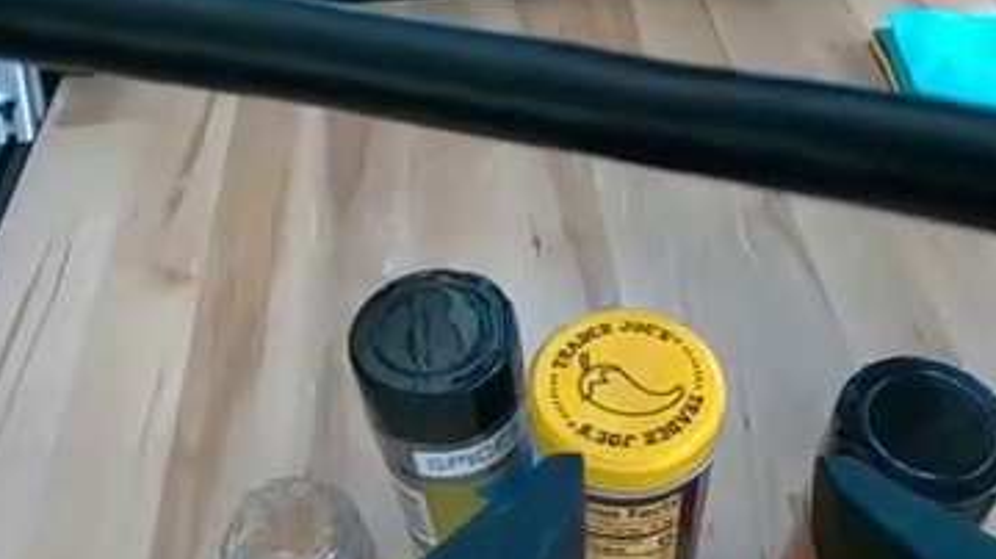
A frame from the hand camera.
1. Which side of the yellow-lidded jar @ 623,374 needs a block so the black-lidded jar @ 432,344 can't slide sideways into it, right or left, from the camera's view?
left
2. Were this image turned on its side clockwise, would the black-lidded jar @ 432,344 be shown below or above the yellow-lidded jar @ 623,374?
above
